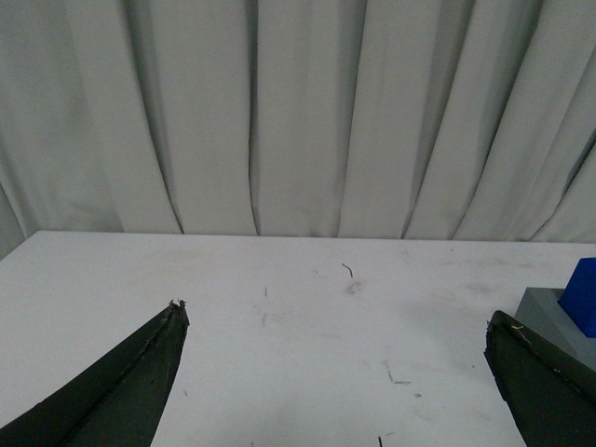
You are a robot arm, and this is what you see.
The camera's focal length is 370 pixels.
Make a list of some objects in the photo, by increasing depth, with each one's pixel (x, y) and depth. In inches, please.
- blue block: [578, 299], 14.2 in
- gray box: [539, 309], 15.4 in
- gray curtain: [434, 119], 19.7 in

